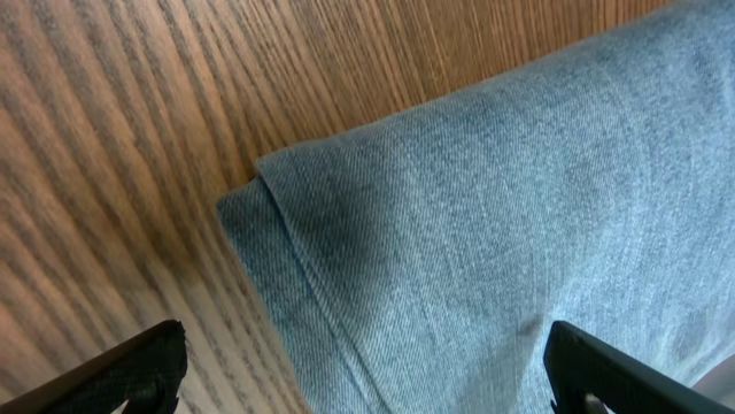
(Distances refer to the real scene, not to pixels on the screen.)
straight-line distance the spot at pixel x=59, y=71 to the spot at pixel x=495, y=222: 4.2 in
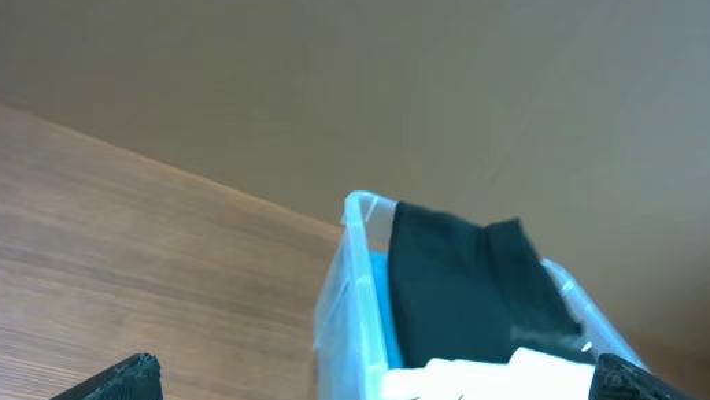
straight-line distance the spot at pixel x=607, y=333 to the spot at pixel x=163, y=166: 22.0 in
